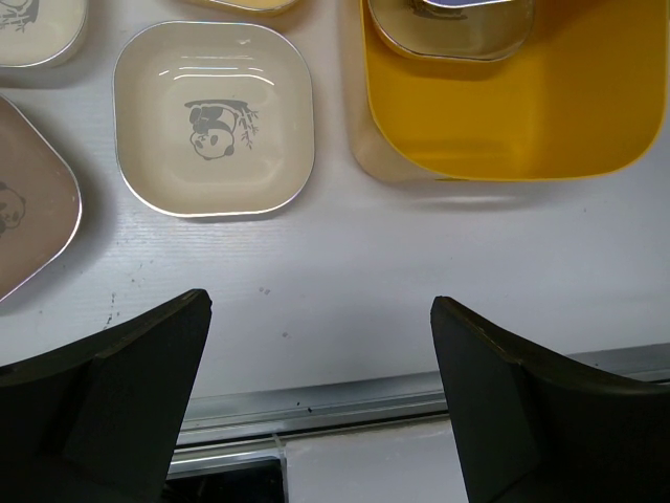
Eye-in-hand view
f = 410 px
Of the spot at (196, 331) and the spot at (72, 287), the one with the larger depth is the spot at (72, 287).
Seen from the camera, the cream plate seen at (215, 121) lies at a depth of 33.4cm.
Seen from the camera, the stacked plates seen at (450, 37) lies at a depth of 35.8cm.
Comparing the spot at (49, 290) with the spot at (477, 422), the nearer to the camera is the spot at (477, 422).
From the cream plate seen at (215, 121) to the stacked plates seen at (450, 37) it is 21.7cm.
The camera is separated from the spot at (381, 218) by 35.8cm.
